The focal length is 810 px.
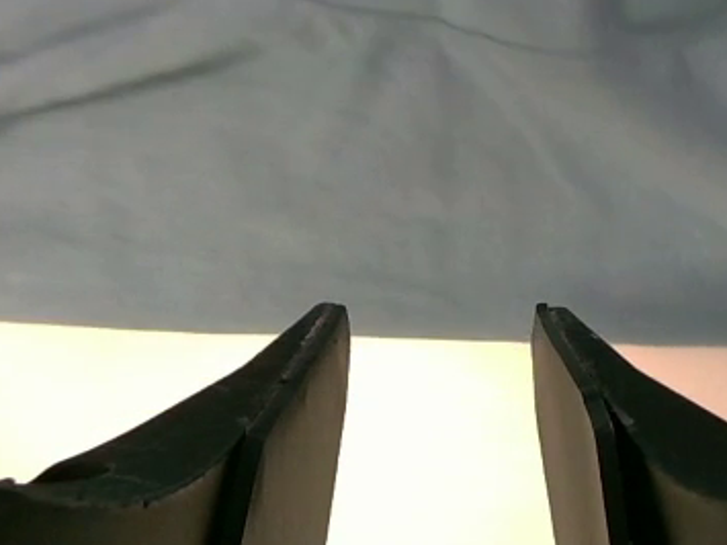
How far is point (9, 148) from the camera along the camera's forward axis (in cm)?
29.5

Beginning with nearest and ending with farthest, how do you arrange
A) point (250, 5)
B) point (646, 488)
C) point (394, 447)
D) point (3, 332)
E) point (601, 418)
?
1. point (646, 488)
2. point (601, 418)
3. point (250, 5)
4. point (394, 447)
5. point (3, 332)

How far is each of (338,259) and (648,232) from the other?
0.318 ft

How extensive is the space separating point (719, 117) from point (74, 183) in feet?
0.701

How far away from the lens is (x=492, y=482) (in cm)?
26.6

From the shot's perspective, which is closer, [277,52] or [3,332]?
[277,52]

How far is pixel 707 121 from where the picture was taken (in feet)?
0.695

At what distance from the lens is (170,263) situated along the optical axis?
0.936 ft

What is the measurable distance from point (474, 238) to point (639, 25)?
7.8 cm

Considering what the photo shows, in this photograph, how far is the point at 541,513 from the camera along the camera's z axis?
0.263m

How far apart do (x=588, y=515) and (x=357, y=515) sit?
210 mm

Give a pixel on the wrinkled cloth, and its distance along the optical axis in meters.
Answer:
(445, 29), 0.231 meters

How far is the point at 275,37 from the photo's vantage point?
0.819 ft

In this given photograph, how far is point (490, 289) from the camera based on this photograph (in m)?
0.247

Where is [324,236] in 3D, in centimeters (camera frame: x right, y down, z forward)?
(-1.2, -1.2, 26.2)

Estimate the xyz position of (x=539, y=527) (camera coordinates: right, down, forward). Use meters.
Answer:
(0.058, 0.083, 0.265)

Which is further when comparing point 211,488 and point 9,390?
point 9,390

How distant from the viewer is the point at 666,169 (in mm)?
219
